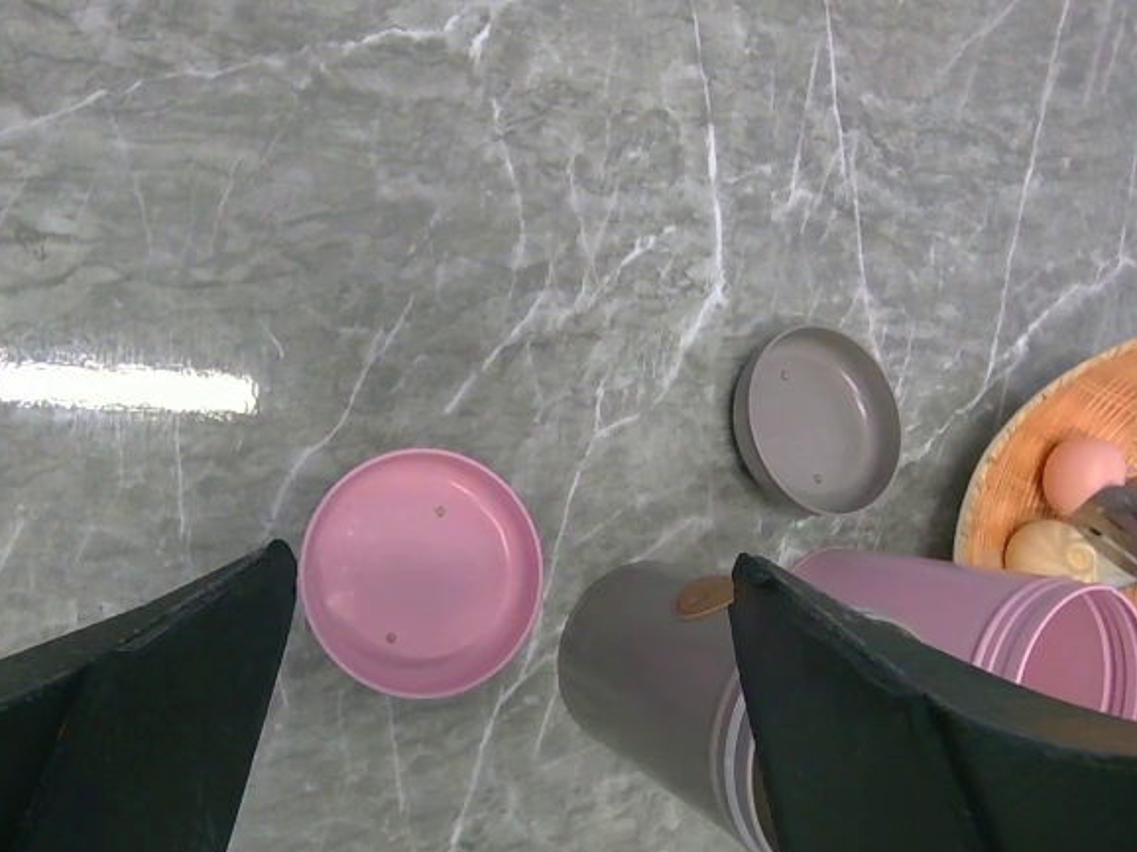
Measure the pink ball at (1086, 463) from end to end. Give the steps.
Actual size ≈ 5.9 cm
Opposite edges: (1042, 493), (1116, 445)
Apparent size = √((1116 − 1042)² + (493 − 445)²) = 88 px
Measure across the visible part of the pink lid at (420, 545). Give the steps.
Actual size ≈ 11.3 cm
Opposite edges: (420, 449), (420, 697)
Apparent size = 697 − 449 = 248 px
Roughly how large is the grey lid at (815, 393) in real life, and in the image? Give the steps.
Actual size ≈ 10.9 cm
Opposite edges: (815, 327), (815, 512)
Apparent size = 512 − 327 = 185 px
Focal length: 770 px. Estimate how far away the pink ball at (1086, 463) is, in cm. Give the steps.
Depth = focal length × actual size / apparent size = 770 × 5.9 / 88 = 51.6 cm
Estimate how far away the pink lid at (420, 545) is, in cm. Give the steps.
Depth = focal length × actual size / apparent size = 770 × 11.3 / 248 = 35.1 cm
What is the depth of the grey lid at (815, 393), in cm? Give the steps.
Depth = focal length × actual size / apparent size = 770 × 10.9 / 185 = 45.4 cm
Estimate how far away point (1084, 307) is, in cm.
57.4
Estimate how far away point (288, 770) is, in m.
0.355
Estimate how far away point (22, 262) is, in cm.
30.8
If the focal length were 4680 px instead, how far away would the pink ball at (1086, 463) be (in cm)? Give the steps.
Depth = focal length × actual size / apparent size = 4680 × 5.9 / 88 = 313.8 cm
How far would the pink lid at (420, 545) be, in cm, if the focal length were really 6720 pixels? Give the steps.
Depth = focal length × actual size / apparent size = 6720 × 11.3 / 248 = 306.2 cm
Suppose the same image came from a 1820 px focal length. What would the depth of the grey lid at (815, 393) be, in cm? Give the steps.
Depth = focal length × actual size / apparent size = 1820 × 10.9 / 185 = 107.2 cm
